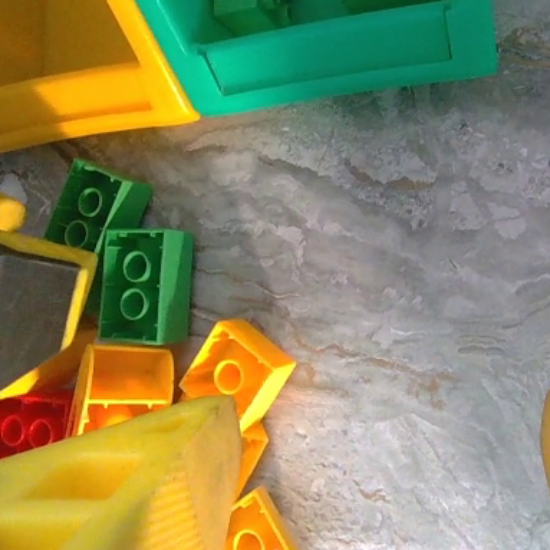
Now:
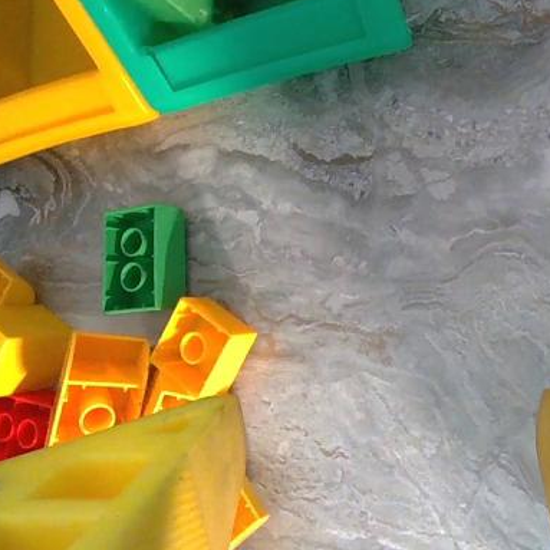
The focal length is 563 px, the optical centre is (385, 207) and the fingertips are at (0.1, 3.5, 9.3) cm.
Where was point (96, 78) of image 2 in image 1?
[136, 72]
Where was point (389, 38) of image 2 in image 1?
[477, 63]
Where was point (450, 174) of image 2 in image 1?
[520, 212]
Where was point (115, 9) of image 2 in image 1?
[167, 1]
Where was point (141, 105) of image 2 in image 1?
[183, 106]
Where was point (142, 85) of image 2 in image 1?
[187, 85]
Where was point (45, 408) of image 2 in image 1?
[59, 405]
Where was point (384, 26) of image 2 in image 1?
[473, 51]
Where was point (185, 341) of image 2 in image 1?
[220, 368]
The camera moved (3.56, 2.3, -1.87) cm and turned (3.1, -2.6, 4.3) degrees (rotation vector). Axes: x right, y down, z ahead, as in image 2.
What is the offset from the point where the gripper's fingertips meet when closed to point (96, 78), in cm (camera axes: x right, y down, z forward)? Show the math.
Same point in image 1: (136, 72)
Lens distortion: small
With the camera's turn undone = (136, 72) rotated by (-3.1, 2.6, -4.3) degrees = (160, 123)
Shift in x = 160 - 96 = 64 px
Pixels from centre = 160 - 385 = -225 px
Depth = (focal length · move right - pixels from centre · move ahead) / shift = (563 · 3.56 - (-225) · (-1.87)) / 64 = (2004.28 - 420.75) / 64 = 1583.53 / 64 = 24.7 cm
Right of the camera = (x - centre x) · depth / focal length = (96 - 385) · 24.7 / 563 = -12.7 cm
Down from the camera = (y - centre y) · depth / focal length = (78 - 207) · 24.7 / 563 = -5.7 cm
From the fingertips = (right, down, depth) - fingertips = (-12.7, -5.7, 24.7) - (0.1, 3.5, 9.3) = (-12.8, -9.2, 15.4) cm
If I closed now, would that point be between the fingertips? no
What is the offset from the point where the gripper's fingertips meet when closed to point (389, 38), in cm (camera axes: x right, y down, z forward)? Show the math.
Same point in image 1: (477, 63)
Lens distortion: small
With the camera's turn undone = (477, 63) rotated by (-3.1, 2.6, -4.3) degrees = (492, 87)
Shift in x = 492 - 389 = 103 px
Pixels from centre = 492 - 385 = 107 px
Depth = (focal length · move right - pixels from centre · move ahead) / shift = (563 · 3.56 - 107 · (-1.87)) / 103 = (2004.28 - (-200.09)) / 103 = 2204.37 / 103 = 21.4 cm
Right of the camera = (x - centre x) · depth / focal length = (389 - 385) · 21.4 / 563 = 0.2 cm
Down from the camera = (y - centre y) · depth / focal length = (38 - 207) · 21.4 / 563 = -6.4 cm
From the fingertips = (right, down, depth) - fingertips = (0.2, -6.4, 21.4) - (0.1, 3.5, 9.3) = (0.1, -9.9, 12.1) cm
If I closed now, would that point be between the fingertips? no
